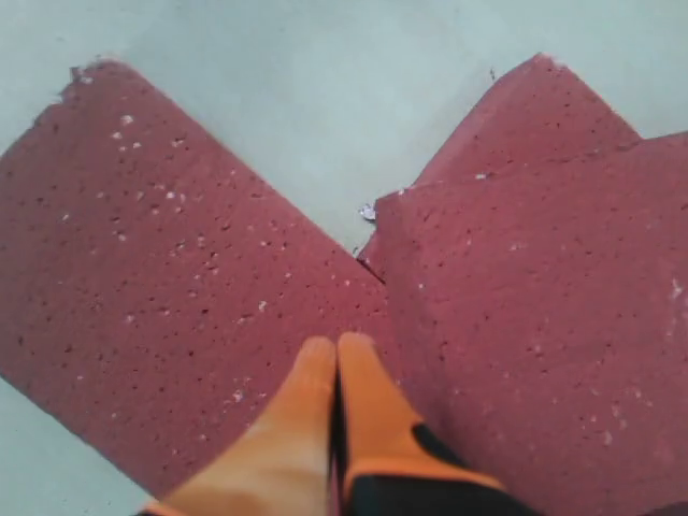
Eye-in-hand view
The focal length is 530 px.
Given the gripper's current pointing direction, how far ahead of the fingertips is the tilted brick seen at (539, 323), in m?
0.049
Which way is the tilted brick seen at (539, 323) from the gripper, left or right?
right
